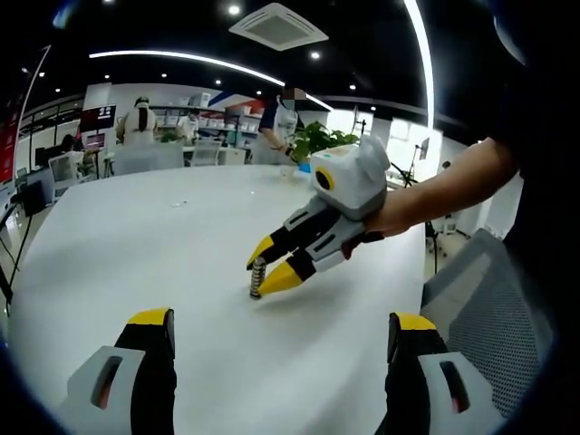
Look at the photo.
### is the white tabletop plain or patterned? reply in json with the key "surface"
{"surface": "plain"}

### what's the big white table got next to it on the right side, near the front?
a grey mesh chair

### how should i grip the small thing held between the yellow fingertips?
gently, by its sides

### What's the camera depth reading for the plant @ x=322, y=140? Give it in meters. Use a full sentence.
The plant @ x=322, y=140 lies at roughly 0.83 m from the camera.

